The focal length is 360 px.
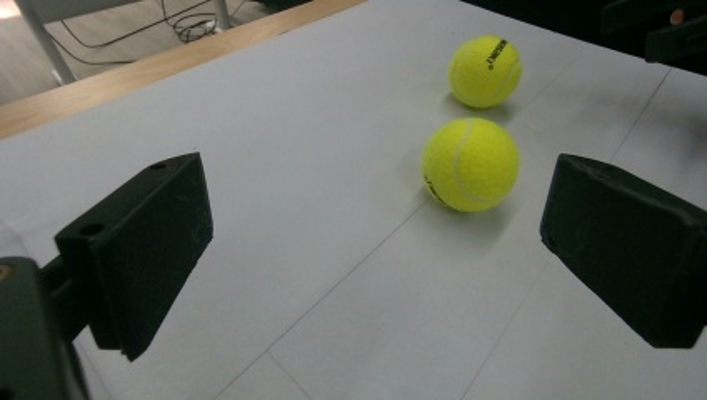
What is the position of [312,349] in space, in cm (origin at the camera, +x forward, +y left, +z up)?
(19.6, 2.2, -8.1)

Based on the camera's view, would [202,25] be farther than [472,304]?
Yes

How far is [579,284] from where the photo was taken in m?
0.23

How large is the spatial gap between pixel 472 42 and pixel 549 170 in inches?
5.37

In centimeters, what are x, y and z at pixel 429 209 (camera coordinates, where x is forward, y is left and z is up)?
(27.0, -5.7, -0.7)

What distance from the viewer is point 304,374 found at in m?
0.19

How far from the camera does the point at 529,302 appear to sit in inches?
8.75

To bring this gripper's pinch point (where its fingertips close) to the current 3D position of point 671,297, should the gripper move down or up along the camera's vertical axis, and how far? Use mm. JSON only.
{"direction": "down", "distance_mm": 21}

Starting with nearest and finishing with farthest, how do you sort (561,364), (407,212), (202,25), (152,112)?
(561,364)
(407,212)
(152,112)
(202,25)

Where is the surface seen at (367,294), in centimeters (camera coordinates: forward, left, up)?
(22.0, -0.9, -5.7)

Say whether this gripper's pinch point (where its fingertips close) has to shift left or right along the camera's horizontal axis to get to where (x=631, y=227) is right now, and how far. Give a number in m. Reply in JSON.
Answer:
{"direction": "right", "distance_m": 0.048}

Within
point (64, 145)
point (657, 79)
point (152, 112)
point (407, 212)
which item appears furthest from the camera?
point (657, 79)

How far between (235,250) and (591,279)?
20.3 cm

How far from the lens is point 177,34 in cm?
189.8

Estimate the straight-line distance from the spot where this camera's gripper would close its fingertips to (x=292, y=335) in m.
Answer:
0.13

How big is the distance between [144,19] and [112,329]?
8.191 feet

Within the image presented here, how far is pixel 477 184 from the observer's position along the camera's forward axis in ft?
0.75

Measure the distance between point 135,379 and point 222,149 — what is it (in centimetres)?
18.1

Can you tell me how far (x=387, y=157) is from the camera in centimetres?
30.8

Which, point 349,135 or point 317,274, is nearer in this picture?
point 317,274

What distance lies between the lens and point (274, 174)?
28.6 centimetres

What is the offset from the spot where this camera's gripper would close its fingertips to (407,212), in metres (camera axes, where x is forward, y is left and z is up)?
(0.160, -0.035, -0.014)

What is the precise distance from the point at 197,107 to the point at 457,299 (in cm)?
28.5

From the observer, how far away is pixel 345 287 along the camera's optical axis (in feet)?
0.73

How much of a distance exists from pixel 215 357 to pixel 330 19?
0.46 metres

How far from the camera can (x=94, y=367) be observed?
182 mm

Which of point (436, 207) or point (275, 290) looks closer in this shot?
point (275, 290)
